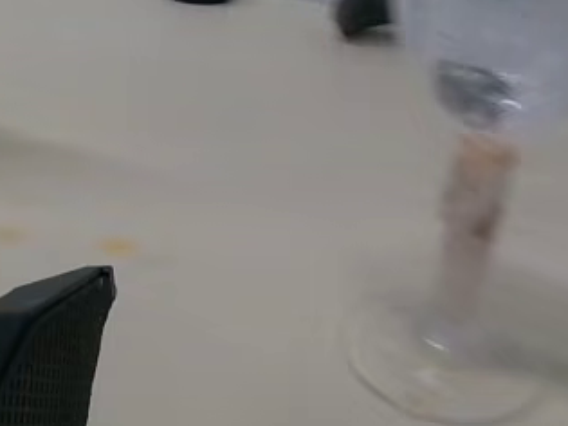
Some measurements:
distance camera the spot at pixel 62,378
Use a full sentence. Seen from the camera, the spot at pixel 62,378 lies at a depth of 8.1 centimeters.
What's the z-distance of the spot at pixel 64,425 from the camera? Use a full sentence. The spot at pixel 64,425 lies at roughly 8.1 centimeters from the camera.
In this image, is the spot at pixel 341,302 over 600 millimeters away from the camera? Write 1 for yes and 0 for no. 0
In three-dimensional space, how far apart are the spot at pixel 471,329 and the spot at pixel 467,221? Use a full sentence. A straight line from the spot at pixel 471,329 to the spot at pixel 467,221 would be 6.8 centimeters long.
